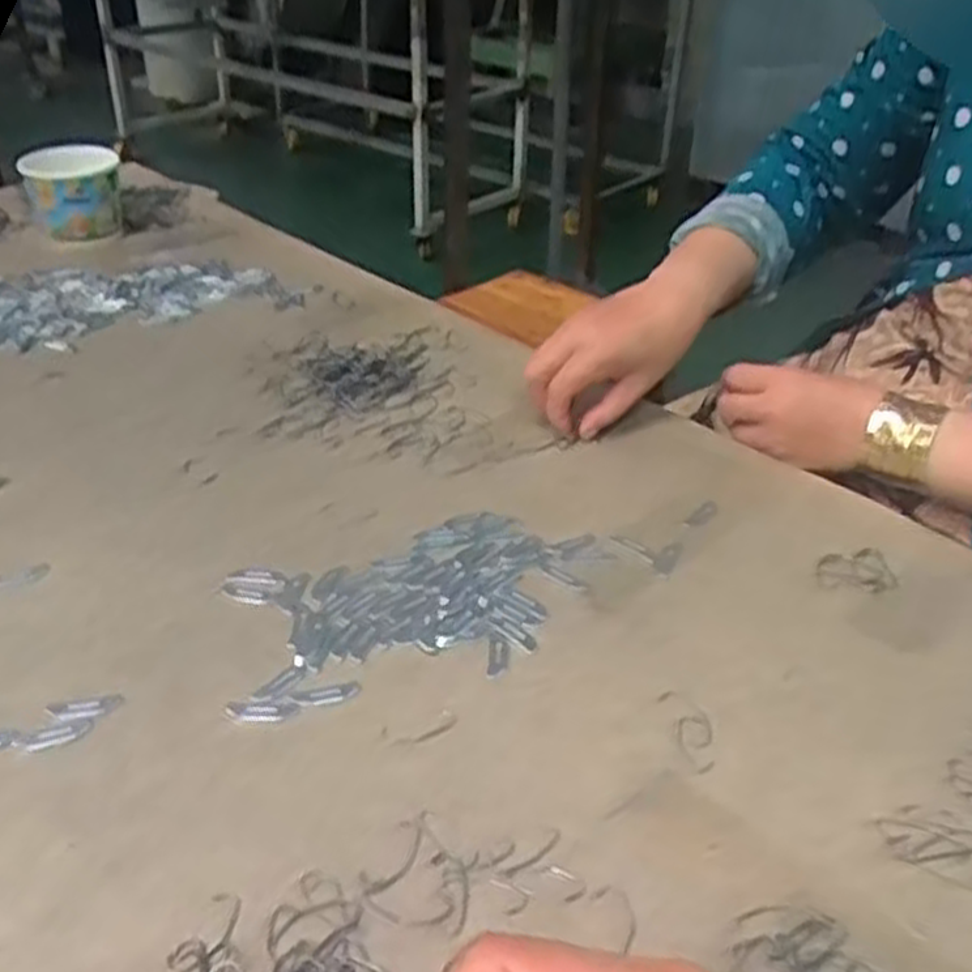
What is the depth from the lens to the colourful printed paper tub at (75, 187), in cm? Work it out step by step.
Edge pixels: (15, 165), (120, 165)
Actual size parallel to the image plane ≈ 10.4 cm
Apparent size = 120 - 15 = 105 px
Focal length ≈ 1010 px
Depth = focal length × actual size / apparent size = 1010 × 10.4 / 105 = 100.0 cm
